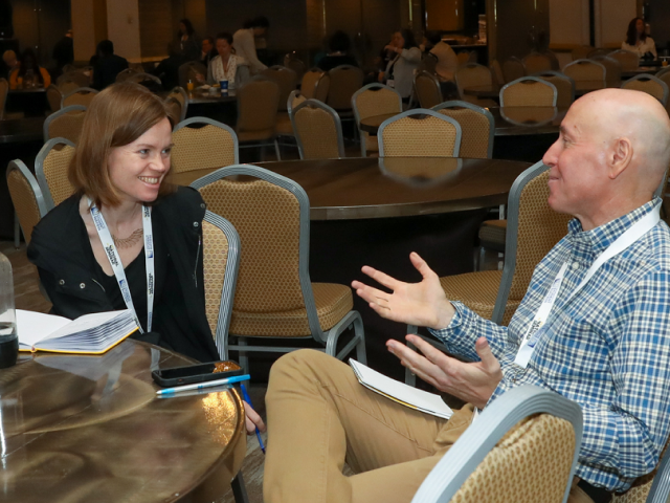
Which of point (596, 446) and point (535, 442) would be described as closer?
point (535, 442)

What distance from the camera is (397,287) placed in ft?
5.92

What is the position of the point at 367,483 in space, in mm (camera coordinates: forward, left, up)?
(1505, -54, -381)

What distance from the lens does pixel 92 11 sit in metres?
15.9

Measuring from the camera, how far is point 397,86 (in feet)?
34.5

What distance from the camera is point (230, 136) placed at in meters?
4.59

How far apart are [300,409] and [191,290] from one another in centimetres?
67

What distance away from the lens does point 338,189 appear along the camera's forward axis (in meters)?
3.35

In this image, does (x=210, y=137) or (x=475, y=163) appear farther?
(x=210, y=137)

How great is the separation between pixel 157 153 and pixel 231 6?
15.1 meters

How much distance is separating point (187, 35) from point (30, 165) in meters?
8.07

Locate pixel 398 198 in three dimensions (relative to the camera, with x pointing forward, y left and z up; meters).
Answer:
(3.07, -0.21, 0.18)

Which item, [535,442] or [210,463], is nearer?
[535,442]

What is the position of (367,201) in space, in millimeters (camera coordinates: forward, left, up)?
(3038, -109, 165)

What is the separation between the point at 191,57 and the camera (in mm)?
12015

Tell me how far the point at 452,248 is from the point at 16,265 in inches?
124

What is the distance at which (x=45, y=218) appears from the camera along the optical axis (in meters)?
2.13

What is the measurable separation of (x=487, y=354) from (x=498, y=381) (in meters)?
0.07

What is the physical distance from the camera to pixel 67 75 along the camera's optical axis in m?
10.1

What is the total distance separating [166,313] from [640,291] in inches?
49.6

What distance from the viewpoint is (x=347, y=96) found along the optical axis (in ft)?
32.9

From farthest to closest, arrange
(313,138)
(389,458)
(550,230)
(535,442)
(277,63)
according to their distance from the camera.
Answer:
(277,63), (313,138), (550,230), (389,458), (535,442)

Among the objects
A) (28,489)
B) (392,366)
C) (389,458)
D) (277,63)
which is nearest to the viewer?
(28,489)
